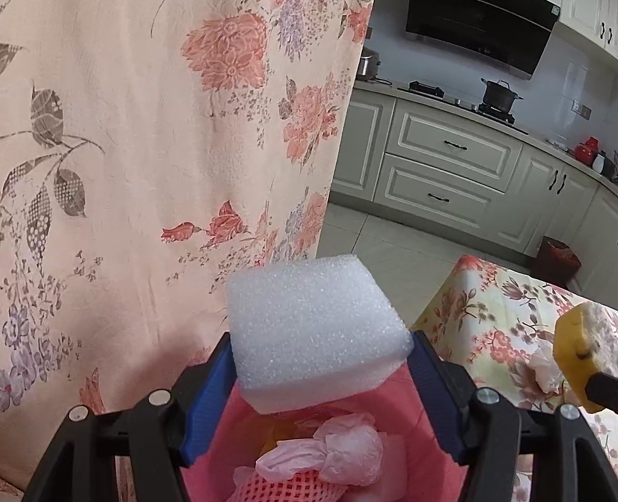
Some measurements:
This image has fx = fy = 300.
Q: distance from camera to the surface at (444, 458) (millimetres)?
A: Roughly 210 millimetres
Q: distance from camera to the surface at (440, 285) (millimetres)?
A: Roughly 1389 millimetres
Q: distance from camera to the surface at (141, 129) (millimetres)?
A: Roughly 159 millimetres
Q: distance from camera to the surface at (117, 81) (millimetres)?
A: Roughly 125 millimetres
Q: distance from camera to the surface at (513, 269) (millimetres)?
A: Roughly 1579 millimetres
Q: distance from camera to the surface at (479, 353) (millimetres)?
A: Roughly 326 millimetres
